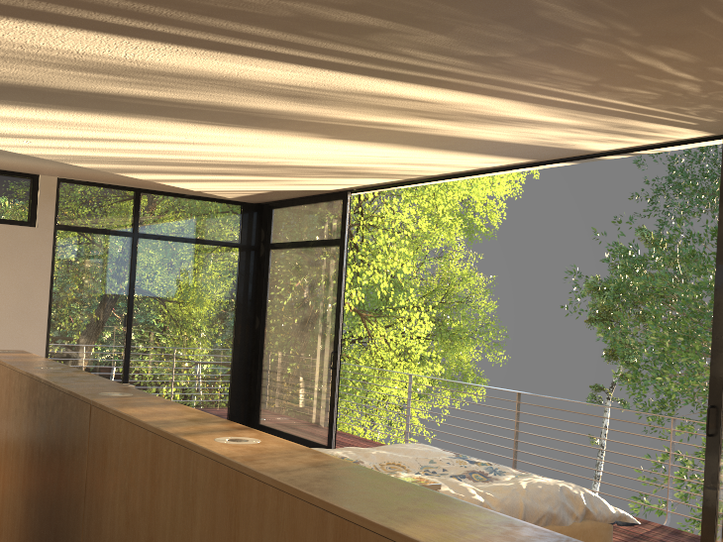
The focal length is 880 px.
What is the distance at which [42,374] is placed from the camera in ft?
14.8

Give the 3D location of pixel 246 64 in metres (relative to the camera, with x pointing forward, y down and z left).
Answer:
(2.13, -0.49, 0.27)

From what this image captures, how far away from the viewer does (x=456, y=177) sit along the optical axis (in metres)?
6.89

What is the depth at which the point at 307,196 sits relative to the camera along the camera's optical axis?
8820 mm

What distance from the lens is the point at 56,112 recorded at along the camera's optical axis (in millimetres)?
2695

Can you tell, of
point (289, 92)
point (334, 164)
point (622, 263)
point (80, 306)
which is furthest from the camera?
point (622, 263)

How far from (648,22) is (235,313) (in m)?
8.02

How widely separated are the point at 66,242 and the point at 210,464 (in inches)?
265

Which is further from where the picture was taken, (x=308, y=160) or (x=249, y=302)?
(x=249, y=302)

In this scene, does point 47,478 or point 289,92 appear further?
point 47,478

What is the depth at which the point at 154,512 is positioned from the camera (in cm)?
284

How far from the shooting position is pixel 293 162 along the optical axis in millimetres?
4856

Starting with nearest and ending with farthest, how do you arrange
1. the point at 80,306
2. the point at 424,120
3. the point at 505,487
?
the point at 424,120 < the point at 505,487 < the point at 80,306

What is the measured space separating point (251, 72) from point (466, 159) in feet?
10.7

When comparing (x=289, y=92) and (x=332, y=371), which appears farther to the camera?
(x=332, y=371)

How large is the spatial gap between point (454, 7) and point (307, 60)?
21.0 inches

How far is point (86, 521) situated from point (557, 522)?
2038 mm

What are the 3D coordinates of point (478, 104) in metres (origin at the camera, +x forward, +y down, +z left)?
(3.02, -0.57, -0.41)

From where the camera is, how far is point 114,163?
4378 mm

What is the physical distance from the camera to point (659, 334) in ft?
33.9

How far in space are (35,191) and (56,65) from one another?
6.93 meters

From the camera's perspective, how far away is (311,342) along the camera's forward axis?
8.54m

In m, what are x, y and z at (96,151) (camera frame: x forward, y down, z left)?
(3.78, -0.50, 1.11)
